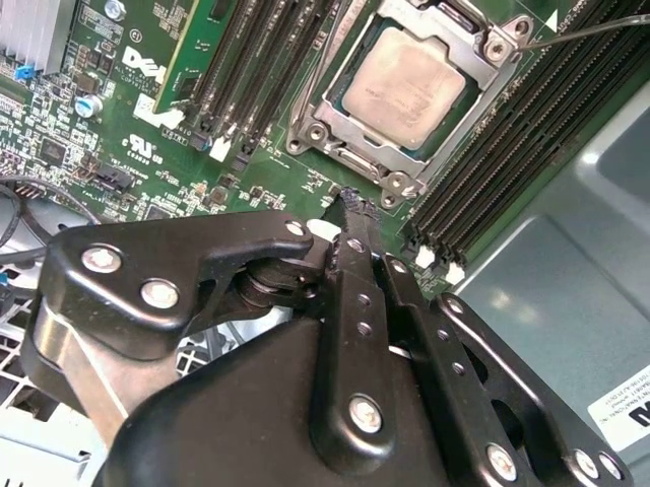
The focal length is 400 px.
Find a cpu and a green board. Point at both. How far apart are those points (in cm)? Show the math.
Cpu: at (411, 85), depth ≈ 17.2 cm
Green board: at (153, 122), depth ≈ 19.1 cm
Offset across the image ≈ 11.9 cm
Depth offset = 19.1 - 17.2 = 1.9 cm
Distance = sqrt(offset across the image^2 + depth offset^2) = sqrt(11.9^2 + 1.9^2) = 12.1 cm
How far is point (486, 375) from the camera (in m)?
0.101
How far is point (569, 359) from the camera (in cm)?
15.1
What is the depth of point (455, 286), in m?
0.233
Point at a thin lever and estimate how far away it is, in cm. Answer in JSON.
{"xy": [589, 32], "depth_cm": 13.6}
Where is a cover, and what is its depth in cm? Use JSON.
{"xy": [323, 111], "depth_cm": 18.0}
